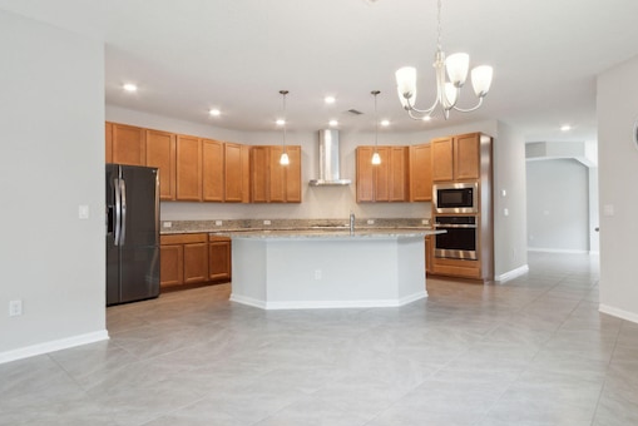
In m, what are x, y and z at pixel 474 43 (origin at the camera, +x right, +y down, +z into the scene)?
(1.41, -1.54, 3.40)

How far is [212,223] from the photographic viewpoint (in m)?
6.71

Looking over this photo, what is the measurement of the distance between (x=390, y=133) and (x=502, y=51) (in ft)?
12.2

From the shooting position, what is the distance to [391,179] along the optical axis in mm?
7107

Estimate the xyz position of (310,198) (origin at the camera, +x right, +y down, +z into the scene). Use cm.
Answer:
(-16, -28, 731)

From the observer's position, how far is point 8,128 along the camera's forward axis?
2.94 m

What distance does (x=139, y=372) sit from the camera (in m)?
2.68

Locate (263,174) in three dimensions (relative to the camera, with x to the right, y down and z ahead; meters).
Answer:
(-0.99, -0.69, 6.94)

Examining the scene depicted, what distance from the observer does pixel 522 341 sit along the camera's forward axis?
3193 millimetres

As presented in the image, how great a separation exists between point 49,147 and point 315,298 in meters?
2.94

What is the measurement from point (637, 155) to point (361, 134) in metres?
4.39

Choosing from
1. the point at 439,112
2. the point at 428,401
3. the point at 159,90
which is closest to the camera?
the point at 428,401

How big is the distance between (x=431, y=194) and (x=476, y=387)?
15.3 ft

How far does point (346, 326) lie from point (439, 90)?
231 cm

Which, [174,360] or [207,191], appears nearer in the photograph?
[174,360]

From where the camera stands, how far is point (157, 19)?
3.05m

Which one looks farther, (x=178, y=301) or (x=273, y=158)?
(x=273, y=158)

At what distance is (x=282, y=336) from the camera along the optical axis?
3421 millimetres

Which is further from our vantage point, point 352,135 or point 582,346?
point 352,135

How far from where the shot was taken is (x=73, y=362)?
2884 millimetres

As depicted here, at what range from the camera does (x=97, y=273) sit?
3.40 metres

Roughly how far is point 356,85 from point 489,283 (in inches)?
144

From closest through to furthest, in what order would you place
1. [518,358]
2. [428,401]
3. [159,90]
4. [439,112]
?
1. [428,401]
2. [518,358]
3. [159,90]
4. [439,112]
